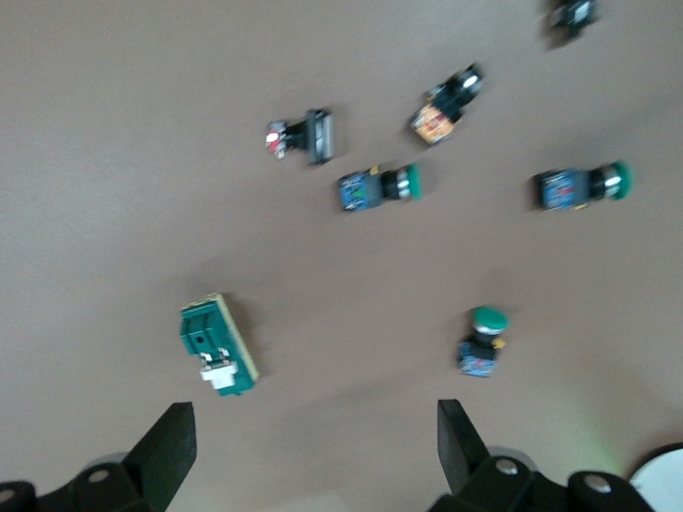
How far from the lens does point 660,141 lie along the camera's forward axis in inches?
15.90

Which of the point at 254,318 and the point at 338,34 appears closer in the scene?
the point at 338,34

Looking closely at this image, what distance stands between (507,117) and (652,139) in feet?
0.478

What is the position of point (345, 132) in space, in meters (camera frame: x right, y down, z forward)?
(0.001, -0.125, 0.414)

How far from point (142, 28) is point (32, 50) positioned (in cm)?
11.4

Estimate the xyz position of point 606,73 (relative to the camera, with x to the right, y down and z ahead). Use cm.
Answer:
(24.7, -17.4, 38.5)

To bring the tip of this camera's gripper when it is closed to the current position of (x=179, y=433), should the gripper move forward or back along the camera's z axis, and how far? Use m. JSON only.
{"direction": "back", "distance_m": 0.029}

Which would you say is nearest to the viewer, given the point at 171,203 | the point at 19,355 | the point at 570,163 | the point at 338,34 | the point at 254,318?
the point at 338,34

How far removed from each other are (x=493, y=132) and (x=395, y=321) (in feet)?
0.757

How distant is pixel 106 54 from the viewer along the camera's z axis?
39.8 centimetres

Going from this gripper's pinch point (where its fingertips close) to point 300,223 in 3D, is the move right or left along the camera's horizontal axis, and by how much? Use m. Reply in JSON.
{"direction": "left", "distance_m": 0.036}

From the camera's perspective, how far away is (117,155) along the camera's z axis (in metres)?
0.431

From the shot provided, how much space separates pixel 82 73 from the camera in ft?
1.327

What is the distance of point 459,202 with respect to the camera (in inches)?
17.04

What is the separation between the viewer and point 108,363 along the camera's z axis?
0.523 metres

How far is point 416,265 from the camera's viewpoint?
1.506ft

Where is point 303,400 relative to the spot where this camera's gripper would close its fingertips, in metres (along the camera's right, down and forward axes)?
(-0.041, 0.124, 0.366)

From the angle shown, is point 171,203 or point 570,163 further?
point 171,203

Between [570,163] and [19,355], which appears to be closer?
[570,163]

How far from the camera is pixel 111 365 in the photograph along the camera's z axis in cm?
52.4

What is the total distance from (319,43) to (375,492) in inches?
22.52

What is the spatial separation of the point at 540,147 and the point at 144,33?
0.401 meters

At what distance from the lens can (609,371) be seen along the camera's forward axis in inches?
19.54

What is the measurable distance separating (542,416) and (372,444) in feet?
0.727

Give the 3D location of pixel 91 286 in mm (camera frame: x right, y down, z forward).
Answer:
(-300, 34, 486)

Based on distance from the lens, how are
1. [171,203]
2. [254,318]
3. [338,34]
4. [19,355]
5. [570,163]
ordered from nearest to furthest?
[338,34], [570,163], [171,203], [254,318], [19,355]

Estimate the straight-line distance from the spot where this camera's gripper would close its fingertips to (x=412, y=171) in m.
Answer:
0.286
